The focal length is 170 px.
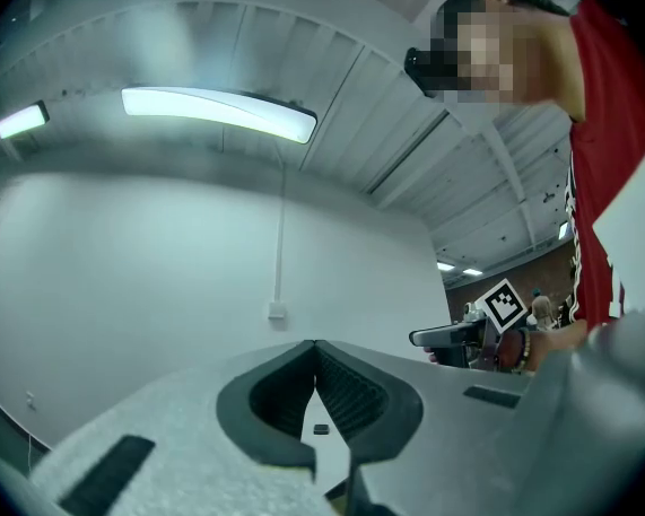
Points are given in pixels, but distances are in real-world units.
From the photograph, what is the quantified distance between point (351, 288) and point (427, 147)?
1474 mm

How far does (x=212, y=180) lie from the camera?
1091mm

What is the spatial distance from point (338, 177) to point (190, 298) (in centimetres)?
165.5

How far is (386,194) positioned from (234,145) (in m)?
1.566

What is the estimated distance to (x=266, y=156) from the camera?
1.363m

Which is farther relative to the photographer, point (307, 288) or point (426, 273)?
point (426, 273)

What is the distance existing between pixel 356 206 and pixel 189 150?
1.670 m

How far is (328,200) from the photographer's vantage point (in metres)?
1.530

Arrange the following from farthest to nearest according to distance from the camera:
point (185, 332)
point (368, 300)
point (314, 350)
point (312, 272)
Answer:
point (368, 300) → point (312, 272) → point (185, 332) → point (314, 350)

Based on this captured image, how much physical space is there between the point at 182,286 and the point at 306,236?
2.893ft

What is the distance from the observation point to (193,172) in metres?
1.042

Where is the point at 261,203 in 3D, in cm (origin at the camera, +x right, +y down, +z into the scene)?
(-45.8, -41.2, 120.0)

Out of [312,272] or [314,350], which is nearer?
[314,350]

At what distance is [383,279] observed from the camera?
4.728ft

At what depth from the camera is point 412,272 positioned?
1672mm

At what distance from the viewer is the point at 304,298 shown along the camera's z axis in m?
1.065

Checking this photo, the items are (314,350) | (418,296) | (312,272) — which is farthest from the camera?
(418,296)

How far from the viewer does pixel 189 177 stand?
1.009 meters

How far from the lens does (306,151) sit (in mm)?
1365

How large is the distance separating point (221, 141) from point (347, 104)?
3.505 ft

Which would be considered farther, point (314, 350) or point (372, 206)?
point (372, 206)

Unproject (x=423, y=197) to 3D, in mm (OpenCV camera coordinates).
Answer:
(1279, -767, 1925)

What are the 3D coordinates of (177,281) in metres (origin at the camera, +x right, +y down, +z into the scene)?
(-0.802, 0.136, 0.761)
